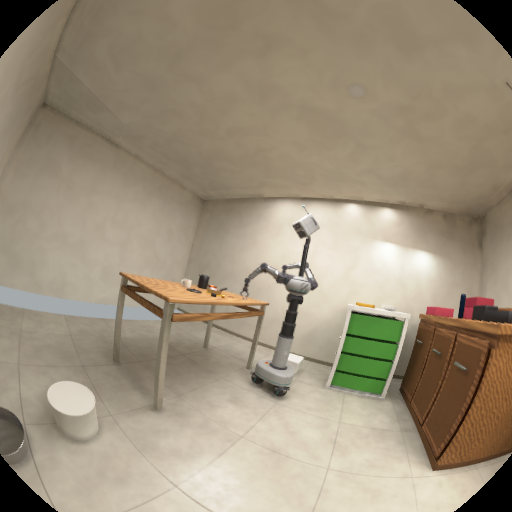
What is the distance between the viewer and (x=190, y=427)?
86.3 centimetres

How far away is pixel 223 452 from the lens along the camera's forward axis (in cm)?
70.7

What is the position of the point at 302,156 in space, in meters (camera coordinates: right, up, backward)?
(0.594, 1.271, -2.223)

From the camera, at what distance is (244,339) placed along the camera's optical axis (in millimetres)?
3239

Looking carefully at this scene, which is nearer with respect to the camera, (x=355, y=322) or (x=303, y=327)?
(x=355, y=322)

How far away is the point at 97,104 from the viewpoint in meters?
1.379

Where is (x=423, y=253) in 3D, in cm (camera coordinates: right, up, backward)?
(253.5, 3.8, -218.9)

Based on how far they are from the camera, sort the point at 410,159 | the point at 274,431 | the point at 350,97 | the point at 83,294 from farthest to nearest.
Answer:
the point at 83,294 > the point at 410,159 > the point at 350,97 > the point at 274,431

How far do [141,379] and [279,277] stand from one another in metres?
1.549

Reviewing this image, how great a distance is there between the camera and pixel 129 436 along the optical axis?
1.899ft

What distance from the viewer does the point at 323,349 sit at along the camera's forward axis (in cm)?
261.3

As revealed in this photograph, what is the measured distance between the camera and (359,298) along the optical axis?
8.375 feet

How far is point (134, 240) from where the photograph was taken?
3.088 m

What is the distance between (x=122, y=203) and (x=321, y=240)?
3451 millimetres

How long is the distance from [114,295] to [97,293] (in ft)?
1.137

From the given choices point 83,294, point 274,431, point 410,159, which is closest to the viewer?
point 274,431

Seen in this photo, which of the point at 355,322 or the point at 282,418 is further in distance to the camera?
the point at 355,322

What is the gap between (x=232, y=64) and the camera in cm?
106.6

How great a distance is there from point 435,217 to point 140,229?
5136 mm

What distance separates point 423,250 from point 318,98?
8.384 ft

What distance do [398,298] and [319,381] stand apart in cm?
161.8

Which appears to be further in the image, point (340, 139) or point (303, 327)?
point (303, 327)

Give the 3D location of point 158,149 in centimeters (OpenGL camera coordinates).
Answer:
(-156.8, 171.2, -254.2)
